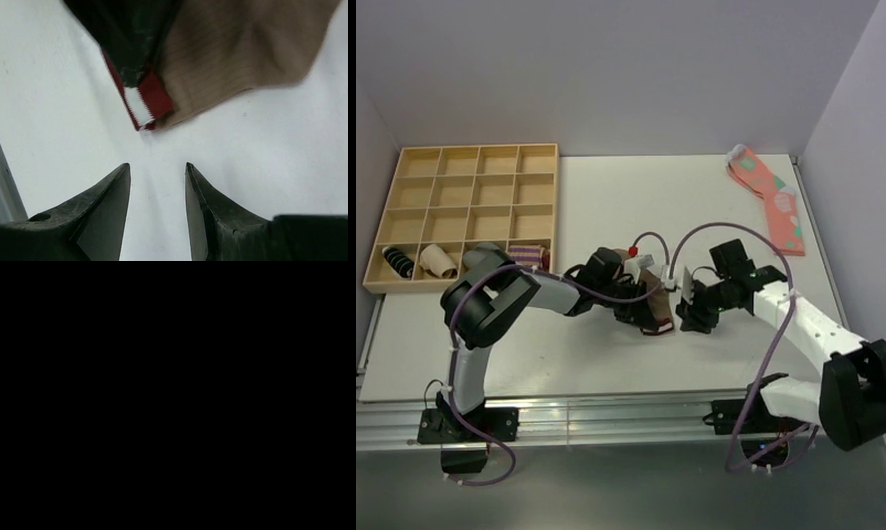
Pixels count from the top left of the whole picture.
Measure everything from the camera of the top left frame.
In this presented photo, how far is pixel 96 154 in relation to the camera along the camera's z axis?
227 mm

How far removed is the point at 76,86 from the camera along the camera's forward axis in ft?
0.729

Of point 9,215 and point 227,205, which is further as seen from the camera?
point 9,215

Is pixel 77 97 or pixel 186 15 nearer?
pixel 186 15

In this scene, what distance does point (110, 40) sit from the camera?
17.0 centimetres

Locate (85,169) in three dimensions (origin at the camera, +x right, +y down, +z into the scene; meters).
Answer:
(-0.079, 0.034, 0.230)

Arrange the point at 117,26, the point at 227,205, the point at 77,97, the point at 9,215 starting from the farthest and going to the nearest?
the point at 9,215 → the point at 77,97 → the point at 117,26 → the point at 227,205

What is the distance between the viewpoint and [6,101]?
23.3 centimetres

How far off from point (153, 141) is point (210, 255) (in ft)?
0.514

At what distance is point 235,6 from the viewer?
0.638 ft

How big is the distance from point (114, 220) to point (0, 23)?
0.216 meters

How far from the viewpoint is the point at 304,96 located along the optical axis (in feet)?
0.648

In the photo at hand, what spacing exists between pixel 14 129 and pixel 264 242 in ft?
0.834

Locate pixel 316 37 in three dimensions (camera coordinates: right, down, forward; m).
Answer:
(0.102, -0.066, 0.190)

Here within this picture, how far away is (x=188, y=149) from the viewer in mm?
215

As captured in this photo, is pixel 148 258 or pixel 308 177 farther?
pixel 148 258

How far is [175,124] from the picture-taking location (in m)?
0.214

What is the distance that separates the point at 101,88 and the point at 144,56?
2.61 inches

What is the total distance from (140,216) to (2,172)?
0.141 metres

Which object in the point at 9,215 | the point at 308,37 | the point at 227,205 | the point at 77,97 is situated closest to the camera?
the point at 227,205

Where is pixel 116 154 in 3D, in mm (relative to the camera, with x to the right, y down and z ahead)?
(-50, 20, 224)

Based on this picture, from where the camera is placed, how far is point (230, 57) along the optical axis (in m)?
0.198

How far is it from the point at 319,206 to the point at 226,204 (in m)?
0.154
